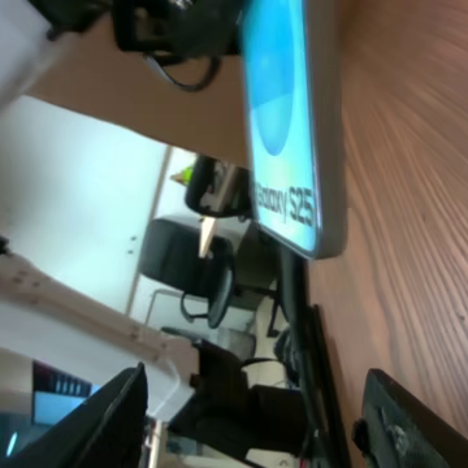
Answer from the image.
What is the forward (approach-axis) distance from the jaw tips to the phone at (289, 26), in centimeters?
3.4
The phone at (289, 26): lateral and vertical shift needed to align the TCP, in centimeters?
right 0.8 / up 7.4
